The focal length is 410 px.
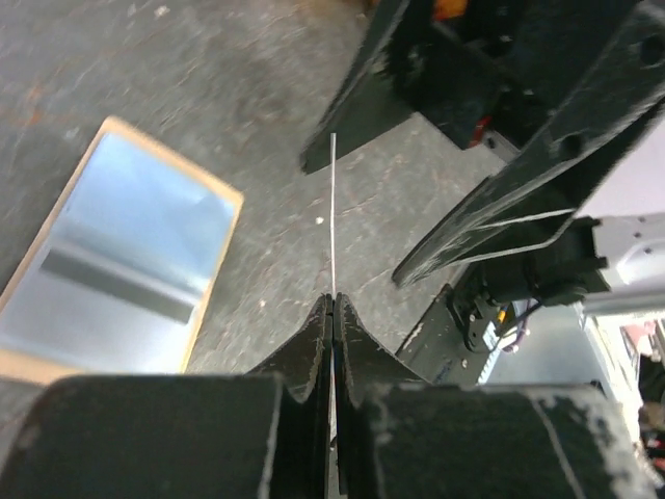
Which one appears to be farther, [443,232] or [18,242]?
[18,242]

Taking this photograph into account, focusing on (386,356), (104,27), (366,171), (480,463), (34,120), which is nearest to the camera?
(480,463)

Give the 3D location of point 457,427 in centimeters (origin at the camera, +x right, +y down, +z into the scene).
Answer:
(0.9, 1.4, 3.2)

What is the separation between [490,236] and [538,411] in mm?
157

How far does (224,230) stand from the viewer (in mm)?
298

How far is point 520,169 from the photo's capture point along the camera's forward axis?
145 millimetres

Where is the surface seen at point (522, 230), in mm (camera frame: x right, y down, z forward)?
(84, -9, 186)

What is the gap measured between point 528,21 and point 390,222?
292mm

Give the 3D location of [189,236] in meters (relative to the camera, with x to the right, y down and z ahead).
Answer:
(-0.102, -0.010, 0.279)

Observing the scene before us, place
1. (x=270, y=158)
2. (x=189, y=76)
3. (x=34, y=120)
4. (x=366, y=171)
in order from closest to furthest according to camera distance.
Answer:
(x=34, y=120), (x=189, y=76), (x=270, y=158), (x=366, y=171)

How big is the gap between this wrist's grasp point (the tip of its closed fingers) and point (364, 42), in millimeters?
116

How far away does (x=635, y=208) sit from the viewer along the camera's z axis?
2.312 feet

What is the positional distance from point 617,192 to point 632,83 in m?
0.704

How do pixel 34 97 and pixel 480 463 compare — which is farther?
pixel 34 97

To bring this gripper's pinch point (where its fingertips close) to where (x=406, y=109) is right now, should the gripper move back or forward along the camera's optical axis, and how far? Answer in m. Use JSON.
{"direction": "forward", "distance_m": 0.069}

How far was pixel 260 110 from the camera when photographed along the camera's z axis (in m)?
0.349

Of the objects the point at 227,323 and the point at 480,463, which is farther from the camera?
the point at 227,323

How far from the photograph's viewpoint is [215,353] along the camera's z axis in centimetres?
27.6

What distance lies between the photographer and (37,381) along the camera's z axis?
0.207 metres

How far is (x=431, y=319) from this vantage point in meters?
0.449

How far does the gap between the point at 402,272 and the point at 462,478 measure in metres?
0.137

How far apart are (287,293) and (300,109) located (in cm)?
17.6

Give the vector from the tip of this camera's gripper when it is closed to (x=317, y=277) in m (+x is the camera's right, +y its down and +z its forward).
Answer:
(-0.016, 0.003, 0.204)

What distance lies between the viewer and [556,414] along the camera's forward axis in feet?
0.106

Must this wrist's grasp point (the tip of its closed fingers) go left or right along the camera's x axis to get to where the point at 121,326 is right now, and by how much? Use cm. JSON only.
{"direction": "left", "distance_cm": 12.7}

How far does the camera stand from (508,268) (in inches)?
19.57

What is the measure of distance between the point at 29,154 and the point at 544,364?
26.36 inches
